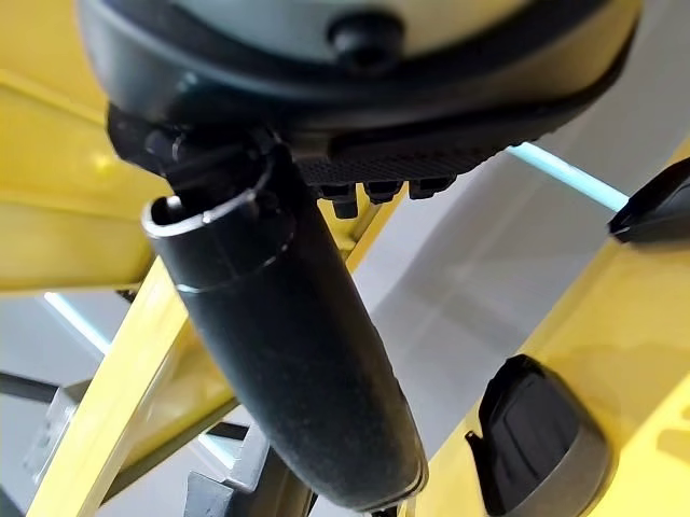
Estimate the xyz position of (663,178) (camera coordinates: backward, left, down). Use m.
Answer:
(-0.435, -0.430, -0.119)

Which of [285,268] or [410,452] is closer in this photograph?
[285,268]

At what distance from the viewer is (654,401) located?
0.273 meters

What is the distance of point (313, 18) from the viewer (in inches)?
1.60

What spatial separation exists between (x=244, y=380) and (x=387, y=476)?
4.7 cm

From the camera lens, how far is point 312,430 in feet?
0.243

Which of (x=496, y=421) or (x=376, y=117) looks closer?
(x=376, y=117)

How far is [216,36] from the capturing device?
41 mm

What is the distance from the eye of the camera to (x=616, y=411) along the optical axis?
0.306 m

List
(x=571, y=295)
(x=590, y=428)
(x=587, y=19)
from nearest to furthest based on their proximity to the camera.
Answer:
(x=587, y=19) < (x=590, y=428) < (x=571, y=295)

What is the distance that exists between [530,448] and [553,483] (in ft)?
0.397

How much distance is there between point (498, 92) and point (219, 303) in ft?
0.192

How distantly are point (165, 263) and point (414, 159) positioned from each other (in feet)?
0.172

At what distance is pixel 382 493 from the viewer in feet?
0.283

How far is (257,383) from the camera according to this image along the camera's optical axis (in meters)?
0.068

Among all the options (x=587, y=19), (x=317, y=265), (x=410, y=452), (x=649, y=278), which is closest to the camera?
(x=587, y=19)

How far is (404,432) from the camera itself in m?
0.084

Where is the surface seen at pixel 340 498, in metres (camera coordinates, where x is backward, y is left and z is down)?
(-0.085, 0.001, 0.061)

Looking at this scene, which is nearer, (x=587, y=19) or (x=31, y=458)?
(x=587, y=19)

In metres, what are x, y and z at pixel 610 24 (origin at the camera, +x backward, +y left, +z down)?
(-0.044, -0.037, -0.033)

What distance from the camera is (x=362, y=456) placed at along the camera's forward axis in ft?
0.260

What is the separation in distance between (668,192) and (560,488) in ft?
1.319
